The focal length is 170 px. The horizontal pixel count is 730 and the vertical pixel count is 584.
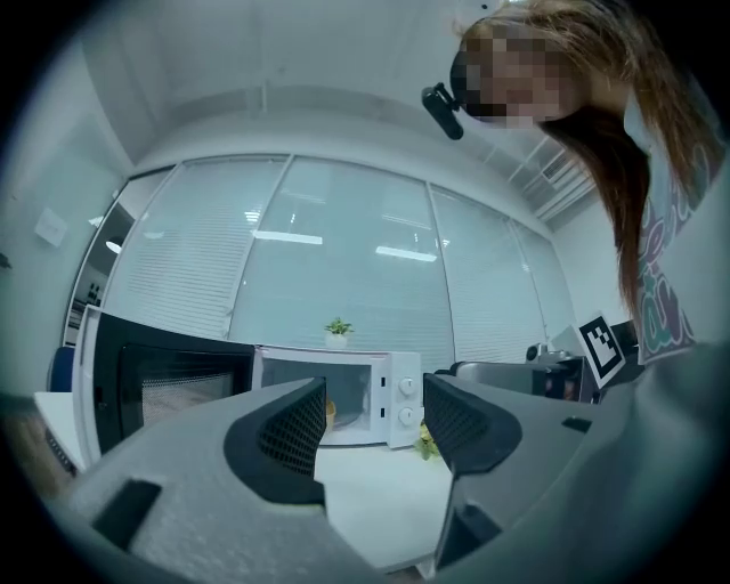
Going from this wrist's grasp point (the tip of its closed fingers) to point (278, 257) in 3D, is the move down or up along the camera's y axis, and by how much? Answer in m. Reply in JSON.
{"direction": "up", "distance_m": 0.223}

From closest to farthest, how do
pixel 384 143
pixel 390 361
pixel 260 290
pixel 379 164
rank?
1. pixel 390 361
2. pixel 260 290
3. pixel 379 164
4. pixel 384 143

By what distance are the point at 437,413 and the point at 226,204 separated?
1.285m

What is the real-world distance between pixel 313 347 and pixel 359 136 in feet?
5.950

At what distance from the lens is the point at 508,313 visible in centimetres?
99.0

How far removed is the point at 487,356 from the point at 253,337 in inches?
46.59

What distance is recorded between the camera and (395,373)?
38.4 centimetres

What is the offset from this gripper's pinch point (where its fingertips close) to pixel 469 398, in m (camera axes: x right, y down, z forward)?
(0.034, -0.008, -0.049)

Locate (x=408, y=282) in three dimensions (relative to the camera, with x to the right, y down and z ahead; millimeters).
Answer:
(199, -53, 869)

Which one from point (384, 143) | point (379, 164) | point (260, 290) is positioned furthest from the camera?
point (384, 143)

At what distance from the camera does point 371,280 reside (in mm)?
824

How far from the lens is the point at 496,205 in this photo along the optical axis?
142.5 cm

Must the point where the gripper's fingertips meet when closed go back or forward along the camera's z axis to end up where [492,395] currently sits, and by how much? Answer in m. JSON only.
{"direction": "back", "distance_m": 0.052}

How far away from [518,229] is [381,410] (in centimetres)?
209.9

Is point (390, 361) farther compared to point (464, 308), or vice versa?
point (464, 308)

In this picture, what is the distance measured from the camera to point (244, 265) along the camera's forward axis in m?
0.697

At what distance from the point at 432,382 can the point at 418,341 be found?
28.93 inches

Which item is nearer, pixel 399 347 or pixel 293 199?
pixel 399 347

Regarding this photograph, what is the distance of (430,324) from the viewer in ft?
2.683

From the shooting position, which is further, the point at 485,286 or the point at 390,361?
the point at 485,286

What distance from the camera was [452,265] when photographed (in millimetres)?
989

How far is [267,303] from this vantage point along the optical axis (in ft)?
2.212

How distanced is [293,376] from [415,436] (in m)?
0.459

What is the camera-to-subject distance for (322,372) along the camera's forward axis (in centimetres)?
59.4

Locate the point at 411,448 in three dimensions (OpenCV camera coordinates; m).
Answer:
(0.099, 0.378, 0.325)

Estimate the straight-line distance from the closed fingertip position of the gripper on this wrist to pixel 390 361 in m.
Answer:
0.313

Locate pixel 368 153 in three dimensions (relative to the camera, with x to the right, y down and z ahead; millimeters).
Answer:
(-10, -1164, 1205)
